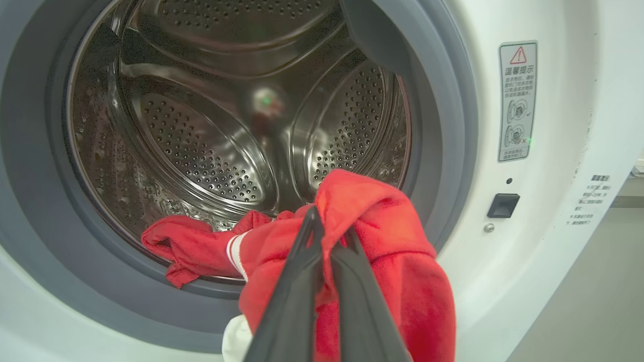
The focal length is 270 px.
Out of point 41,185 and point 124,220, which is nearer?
point 41,185

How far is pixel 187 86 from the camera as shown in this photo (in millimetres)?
425

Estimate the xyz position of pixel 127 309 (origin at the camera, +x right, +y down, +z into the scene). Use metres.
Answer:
(-0.160, 0.106, 0.220)

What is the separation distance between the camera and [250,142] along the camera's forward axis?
1.630 ft

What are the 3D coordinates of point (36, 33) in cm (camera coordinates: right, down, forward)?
(-15.0, -7.7, 12.9)

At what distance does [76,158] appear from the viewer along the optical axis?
22.2 cm

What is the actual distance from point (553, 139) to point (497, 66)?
0.076 meters

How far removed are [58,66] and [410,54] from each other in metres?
0.226

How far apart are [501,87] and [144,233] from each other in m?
0.347

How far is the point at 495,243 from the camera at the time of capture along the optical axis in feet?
0.772

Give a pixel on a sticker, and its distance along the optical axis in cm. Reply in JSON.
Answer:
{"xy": [516, 102], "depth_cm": 17.4}

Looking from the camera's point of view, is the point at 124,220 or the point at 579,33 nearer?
the point at 579,33

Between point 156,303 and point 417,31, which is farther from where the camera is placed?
point 156,303

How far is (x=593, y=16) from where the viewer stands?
0.138 m

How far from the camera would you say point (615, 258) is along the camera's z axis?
0.927 m

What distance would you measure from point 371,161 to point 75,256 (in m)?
0.426

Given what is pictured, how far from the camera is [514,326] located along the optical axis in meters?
0.277

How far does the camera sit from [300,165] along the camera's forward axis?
0.520m
